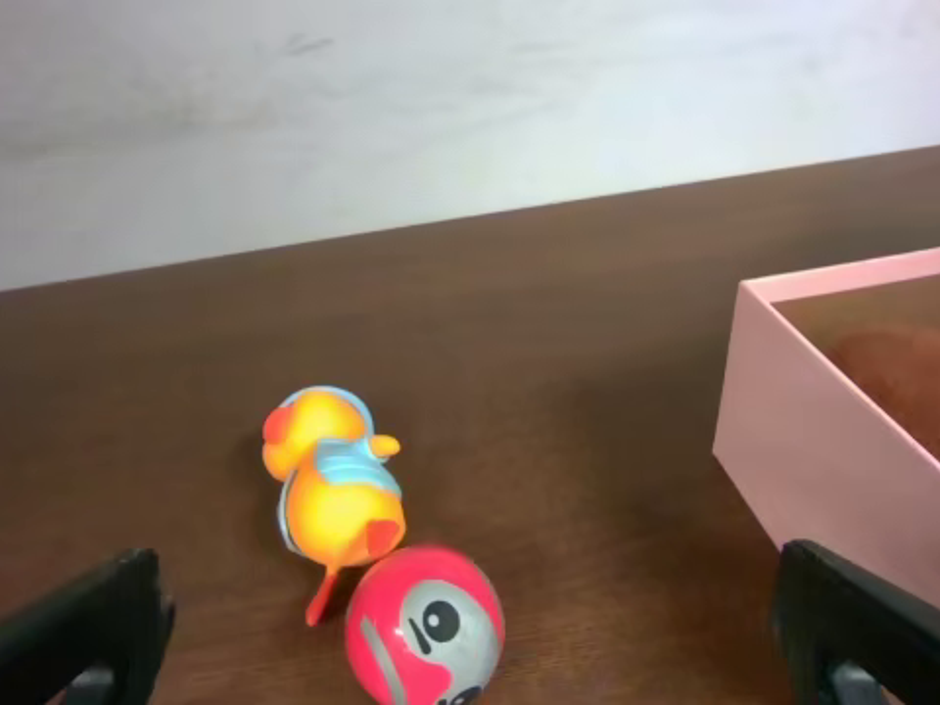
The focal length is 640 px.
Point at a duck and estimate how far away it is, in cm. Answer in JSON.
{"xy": [329, 488], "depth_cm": 27.3}
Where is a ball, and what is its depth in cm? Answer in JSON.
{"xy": [422, 625], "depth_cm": 21.3}
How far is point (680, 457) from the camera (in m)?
0.331
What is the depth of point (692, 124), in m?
0.614
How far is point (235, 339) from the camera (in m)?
0.477
